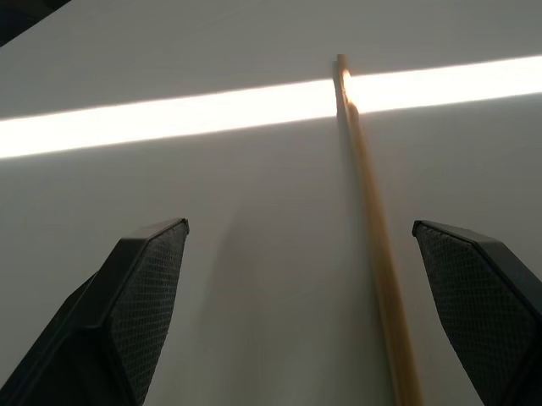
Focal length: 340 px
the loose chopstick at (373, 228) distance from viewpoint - 5.2 inches
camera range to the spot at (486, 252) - 2.8 inches
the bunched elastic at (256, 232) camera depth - Not in this picture
